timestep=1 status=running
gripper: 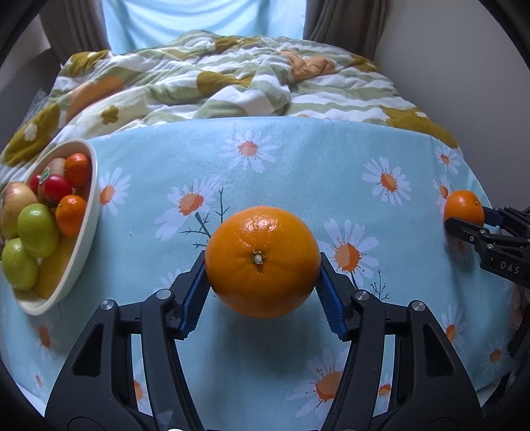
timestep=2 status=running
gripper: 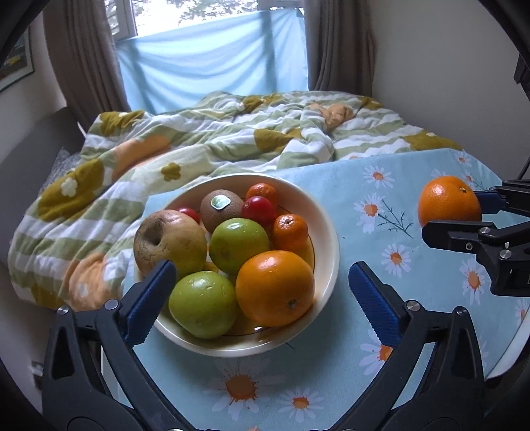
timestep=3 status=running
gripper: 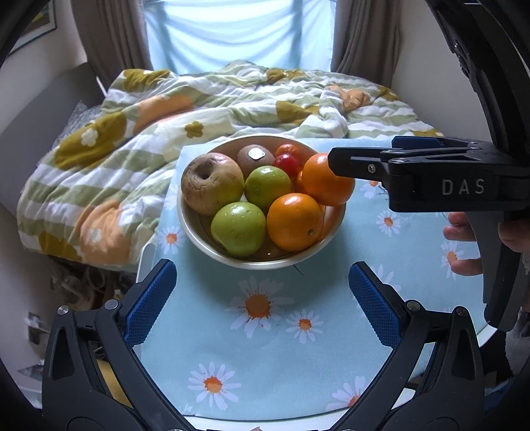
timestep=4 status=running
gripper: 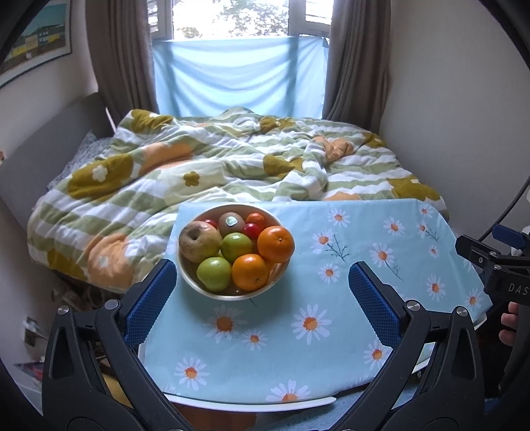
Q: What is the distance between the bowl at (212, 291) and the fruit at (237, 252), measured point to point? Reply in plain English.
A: distance from the bowl at (212, 291) to the fruit at (237, 252) is roughly 0.073 m
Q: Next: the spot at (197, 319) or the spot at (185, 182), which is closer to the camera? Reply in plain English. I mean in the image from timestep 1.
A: Comparing how far the spot at (197, 319) and the spot at (185, 182) are from the camera, the nearer is the spot at (197, 319).
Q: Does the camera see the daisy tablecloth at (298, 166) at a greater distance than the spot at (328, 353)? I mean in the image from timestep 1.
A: Yes.
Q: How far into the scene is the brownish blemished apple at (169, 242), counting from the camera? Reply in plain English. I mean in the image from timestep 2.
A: Judging by eye, the brownish blemished apple at (169, 242) is 0.146 m from the camera.
